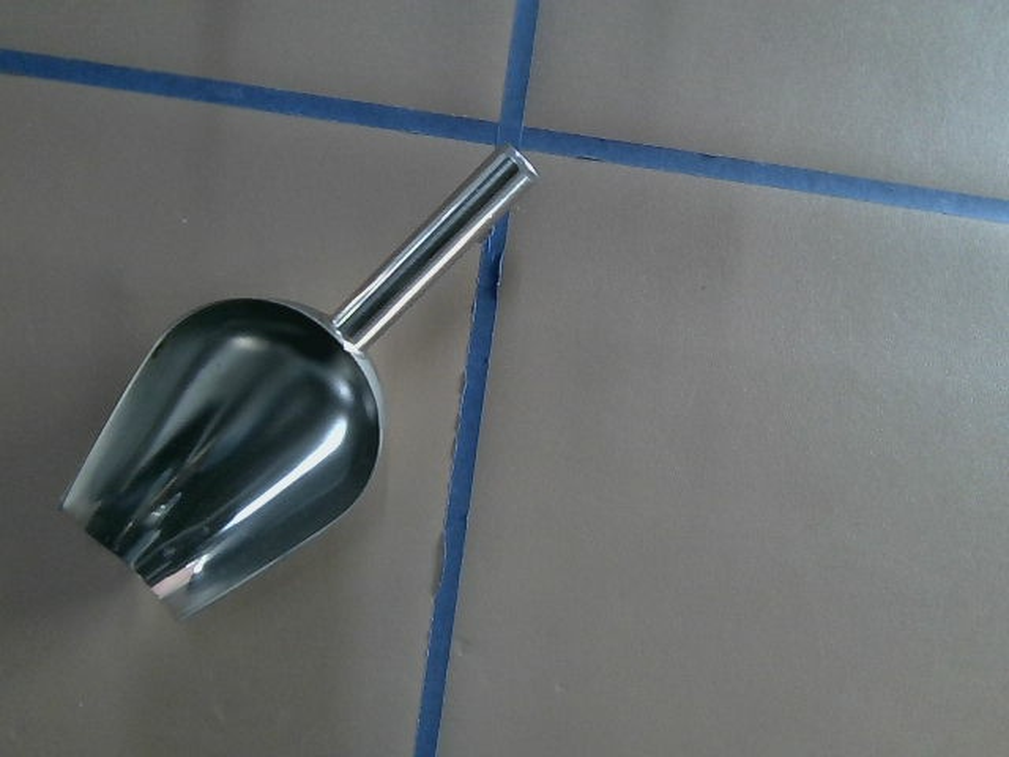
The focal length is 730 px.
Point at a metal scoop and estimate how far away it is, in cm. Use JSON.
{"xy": [237, 451], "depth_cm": 29.4}
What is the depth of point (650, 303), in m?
0.324
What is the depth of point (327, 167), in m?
0.315
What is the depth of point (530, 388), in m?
0.324
